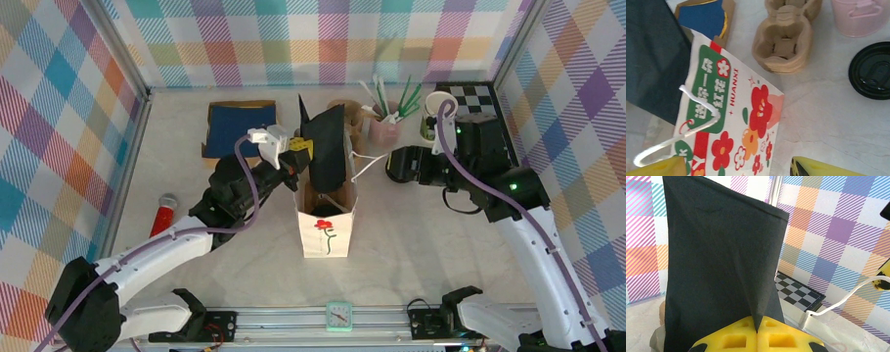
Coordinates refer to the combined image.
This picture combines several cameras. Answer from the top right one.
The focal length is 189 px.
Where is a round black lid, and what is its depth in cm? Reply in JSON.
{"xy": [872, 71], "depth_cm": 30.9}
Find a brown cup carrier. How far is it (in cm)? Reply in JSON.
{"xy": [787, 32], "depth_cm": 37.9}
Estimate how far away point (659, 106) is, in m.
0.22
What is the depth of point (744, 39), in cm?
51.3
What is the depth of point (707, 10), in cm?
57.5
